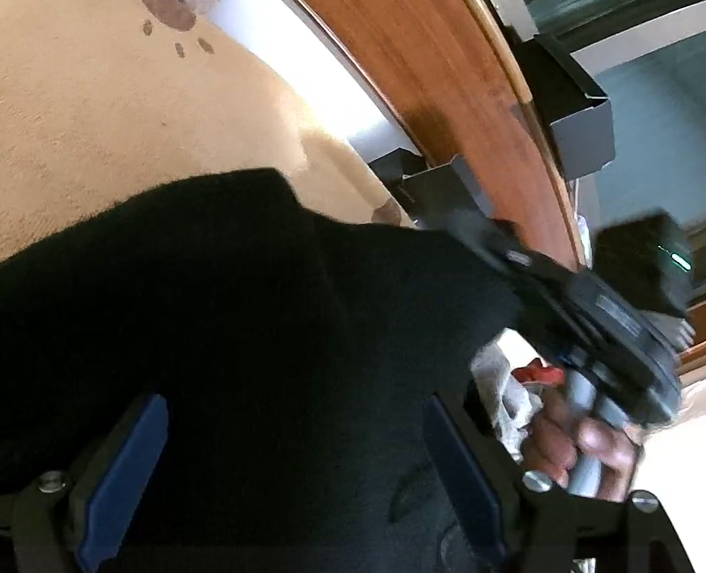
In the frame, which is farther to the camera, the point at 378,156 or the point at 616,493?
the point at 378,156

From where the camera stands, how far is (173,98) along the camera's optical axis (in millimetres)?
179

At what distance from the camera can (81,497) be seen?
2.45 inches

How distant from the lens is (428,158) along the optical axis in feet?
1.180

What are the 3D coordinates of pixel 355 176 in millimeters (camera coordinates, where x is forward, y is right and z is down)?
(325, 3, -88)

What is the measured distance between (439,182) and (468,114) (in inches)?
2.52

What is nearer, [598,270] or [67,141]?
[67,141]

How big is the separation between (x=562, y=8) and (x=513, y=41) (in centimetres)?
12.7

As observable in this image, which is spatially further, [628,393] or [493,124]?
[493,124]

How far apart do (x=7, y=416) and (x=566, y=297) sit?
0.207m

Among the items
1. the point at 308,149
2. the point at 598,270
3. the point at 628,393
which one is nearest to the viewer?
the point at 628,393

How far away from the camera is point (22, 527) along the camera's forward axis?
0.162 feet

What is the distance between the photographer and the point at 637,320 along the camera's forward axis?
0.550ft

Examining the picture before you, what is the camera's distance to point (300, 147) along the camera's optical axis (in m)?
0.272

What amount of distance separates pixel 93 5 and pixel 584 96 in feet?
1.100

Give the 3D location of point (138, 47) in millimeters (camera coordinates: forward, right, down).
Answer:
(165, -104, -123)

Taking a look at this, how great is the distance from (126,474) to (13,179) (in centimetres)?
10.0

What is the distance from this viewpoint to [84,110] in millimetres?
130

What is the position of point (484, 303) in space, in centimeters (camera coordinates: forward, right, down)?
(19.8, 6.5, 0.8)

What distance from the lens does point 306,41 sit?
0.269m

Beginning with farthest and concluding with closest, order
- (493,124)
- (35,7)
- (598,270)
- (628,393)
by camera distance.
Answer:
(493,124)
(598,270)
(628,393)
(35,7)

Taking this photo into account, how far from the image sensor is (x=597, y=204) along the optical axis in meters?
0.532

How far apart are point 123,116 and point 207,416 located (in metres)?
0.129
